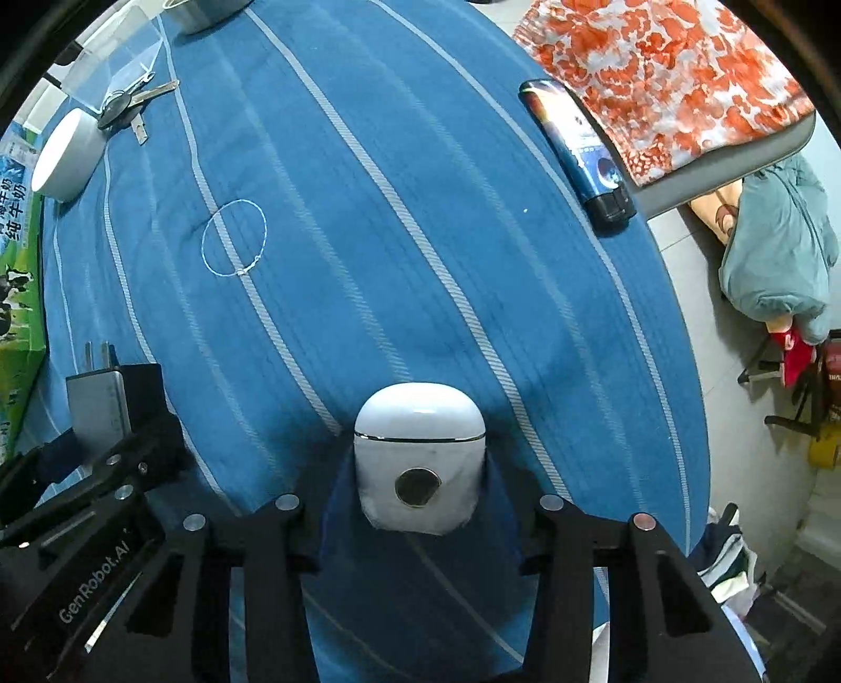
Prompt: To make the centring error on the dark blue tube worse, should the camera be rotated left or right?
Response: left

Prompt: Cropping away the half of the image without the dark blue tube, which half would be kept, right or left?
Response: right

